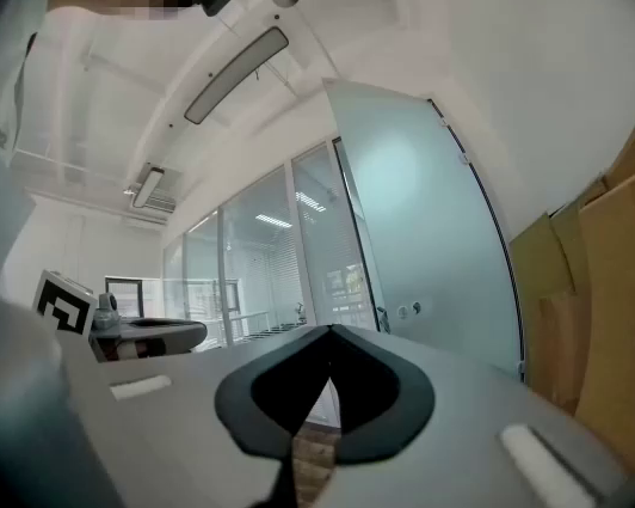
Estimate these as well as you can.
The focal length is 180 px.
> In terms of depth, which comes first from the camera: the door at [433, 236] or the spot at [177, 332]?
the spot at [177, 332]
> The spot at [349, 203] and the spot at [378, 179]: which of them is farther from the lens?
the spot at [349, 203]
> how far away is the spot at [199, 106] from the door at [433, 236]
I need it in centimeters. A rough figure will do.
about 196cm
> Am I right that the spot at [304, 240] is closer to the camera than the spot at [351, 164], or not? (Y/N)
N
